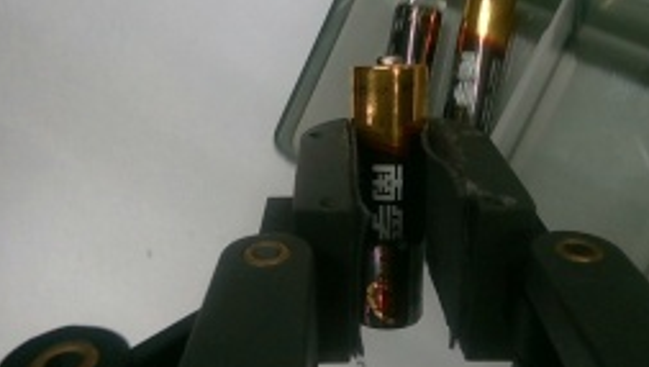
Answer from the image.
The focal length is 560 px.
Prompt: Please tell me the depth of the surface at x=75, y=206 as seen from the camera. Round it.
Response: Somewhere near 22 cm.

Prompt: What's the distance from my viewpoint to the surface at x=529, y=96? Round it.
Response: It's 15 cm away.

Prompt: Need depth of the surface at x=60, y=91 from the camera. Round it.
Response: Roughly 22 cm from the viewpoint.

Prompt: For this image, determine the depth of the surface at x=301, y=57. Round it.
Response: Its depth is about 18 cm.

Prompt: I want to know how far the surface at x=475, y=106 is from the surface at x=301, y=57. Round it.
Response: Best guess: 6 cm.

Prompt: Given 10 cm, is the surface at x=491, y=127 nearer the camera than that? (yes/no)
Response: No

